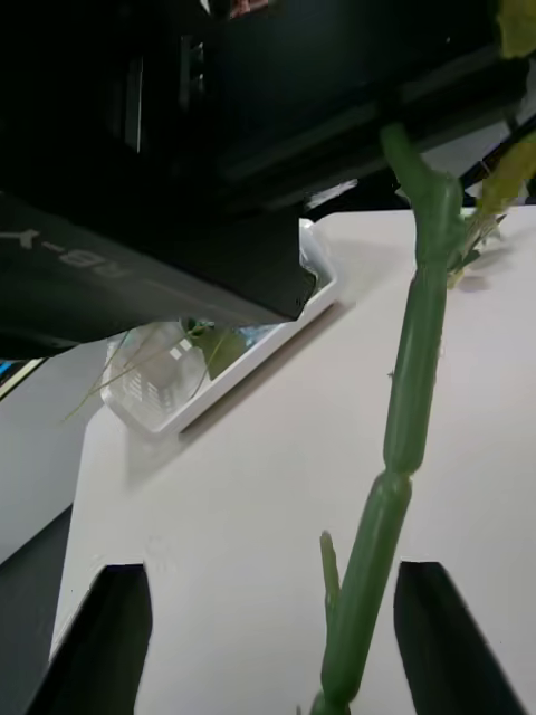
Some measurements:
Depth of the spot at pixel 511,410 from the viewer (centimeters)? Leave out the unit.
32.0
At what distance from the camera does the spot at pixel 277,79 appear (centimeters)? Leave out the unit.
7.6
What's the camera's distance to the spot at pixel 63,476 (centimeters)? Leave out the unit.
242.3
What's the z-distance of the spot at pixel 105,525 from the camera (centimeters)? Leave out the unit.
57.4
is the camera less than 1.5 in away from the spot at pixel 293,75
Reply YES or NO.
NO
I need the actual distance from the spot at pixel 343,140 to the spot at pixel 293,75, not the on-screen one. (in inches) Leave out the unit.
0.6
